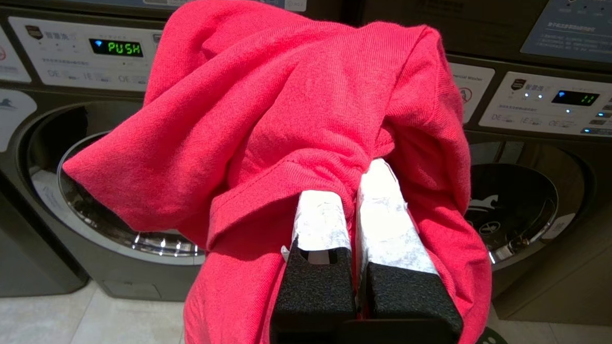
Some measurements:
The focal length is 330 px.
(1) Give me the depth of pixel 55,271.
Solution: 105.7 cm.
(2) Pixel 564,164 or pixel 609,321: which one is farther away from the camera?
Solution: Pixel 609,321.
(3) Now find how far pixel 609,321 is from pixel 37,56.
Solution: 182.2 cm.
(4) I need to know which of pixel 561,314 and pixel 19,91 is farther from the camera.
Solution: Pixel 561,314.
